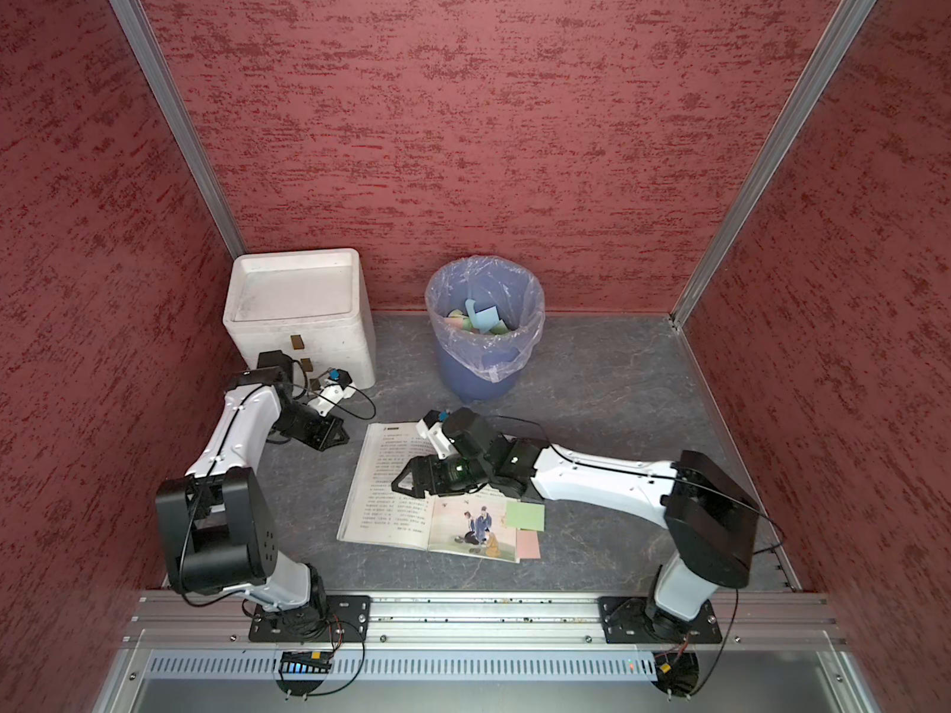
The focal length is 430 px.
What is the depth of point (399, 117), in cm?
84.9
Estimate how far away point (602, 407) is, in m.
1.04
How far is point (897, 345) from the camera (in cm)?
65.9
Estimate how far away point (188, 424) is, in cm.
90.5
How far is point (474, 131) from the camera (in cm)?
86.7
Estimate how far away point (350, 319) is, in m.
0.89
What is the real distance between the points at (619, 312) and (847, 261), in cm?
55.7
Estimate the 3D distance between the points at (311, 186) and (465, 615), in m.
0.93
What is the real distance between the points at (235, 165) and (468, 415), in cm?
76.1
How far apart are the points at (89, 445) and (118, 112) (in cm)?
54.5
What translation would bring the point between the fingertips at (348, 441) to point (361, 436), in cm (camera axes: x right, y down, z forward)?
-0.4, 1.7, 13.9
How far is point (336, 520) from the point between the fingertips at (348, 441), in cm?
16.4
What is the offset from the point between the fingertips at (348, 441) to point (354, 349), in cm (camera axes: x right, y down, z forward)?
-0.8, -18.2, 9.1
